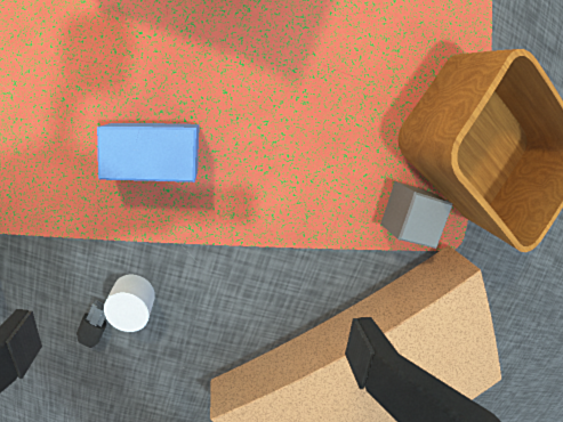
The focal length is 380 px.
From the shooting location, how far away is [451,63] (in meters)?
0.212

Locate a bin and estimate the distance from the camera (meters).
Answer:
(501,146), 0.240 meters

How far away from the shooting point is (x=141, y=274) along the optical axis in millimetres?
230

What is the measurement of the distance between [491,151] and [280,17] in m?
0.170

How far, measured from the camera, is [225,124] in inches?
8.30

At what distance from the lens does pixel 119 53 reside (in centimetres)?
18.8

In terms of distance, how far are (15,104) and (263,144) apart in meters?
0.158

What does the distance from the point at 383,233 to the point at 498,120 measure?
0.389 feet

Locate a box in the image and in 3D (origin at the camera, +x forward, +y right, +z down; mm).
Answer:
[318, 390], at (227, 27, 117)

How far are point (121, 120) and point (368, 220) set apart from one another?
166 millimetres

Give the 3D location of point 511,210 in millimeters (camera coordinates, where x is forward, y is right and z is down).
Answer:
(231, 162, -1)

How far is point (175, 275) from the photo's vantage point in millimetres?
234

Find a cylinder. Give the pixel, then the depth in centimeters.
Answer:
[129, 303], 20.7 centimeters

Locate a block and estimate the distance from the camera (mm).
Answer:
(147, 152), 181 mm

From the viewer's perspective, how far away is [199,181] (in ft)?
0.716

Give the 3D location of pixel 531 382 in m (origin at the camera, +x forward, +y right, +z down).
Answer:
(0.342, 0.300, 0.193)

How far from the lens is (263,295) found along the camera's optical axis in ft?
0.814

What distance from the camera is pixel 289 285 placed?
0.249 meters

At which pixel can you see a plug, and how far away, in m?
(91, 325), 0.222 m
